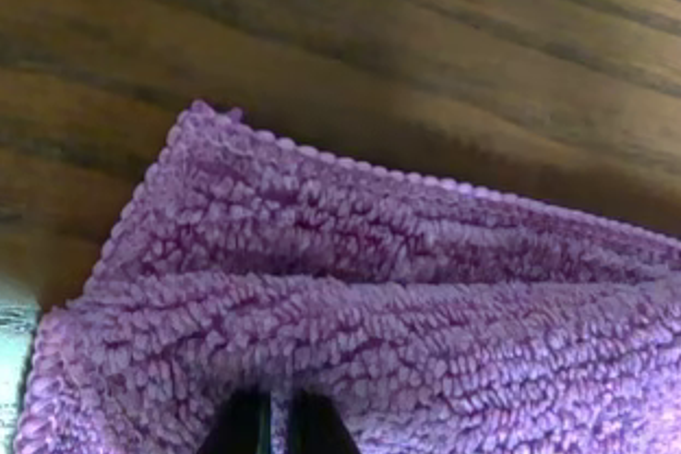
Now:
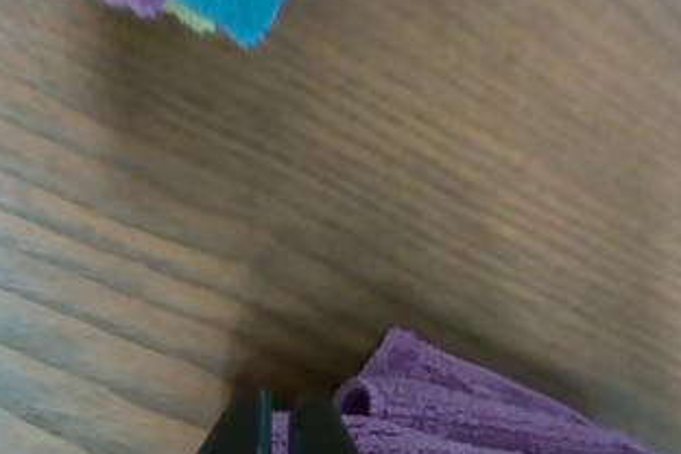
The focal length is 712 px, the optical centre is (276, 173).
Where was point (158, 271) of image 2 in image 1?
out of view
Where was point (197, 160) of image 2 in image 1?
out of view
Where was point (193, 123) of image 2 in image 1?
out of view
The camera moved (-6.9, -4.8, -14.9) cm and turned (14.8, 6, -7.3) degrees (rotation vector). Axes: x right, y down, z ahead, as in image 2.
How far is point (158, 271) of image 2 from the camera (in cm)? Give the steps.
Same point in image 1: out of view, so can't triangulate
Depth by eye ≈ 20.1 cm
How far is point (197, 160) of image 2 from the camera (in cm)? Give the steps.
Same point in image 1: out of view, so can't triangulate
Depth by eye ≈ 20.0 cm
